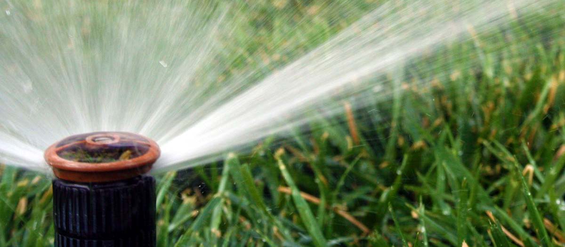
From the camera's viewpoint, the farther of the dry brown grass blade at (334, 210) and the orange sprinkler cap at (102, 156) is the dry brown grass blade.
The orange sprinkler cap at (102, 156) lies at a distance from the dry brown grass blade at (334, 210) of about 13.3 cm.
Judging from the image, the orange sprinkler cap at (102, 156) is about 3.0 cm long.
